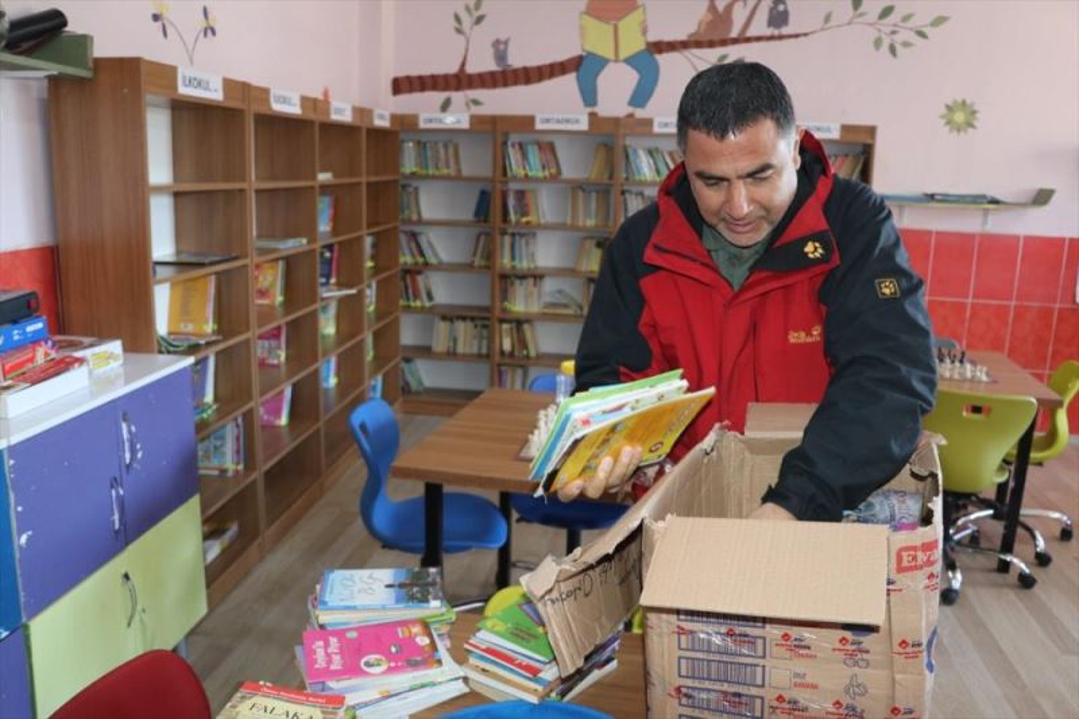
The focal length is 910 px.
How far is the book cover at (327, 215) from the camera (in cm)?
537.9
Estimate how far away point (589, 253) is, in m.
6.41
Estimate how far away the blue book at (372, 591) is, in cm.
172.5
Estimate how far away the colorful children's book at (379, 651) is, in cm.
155.5
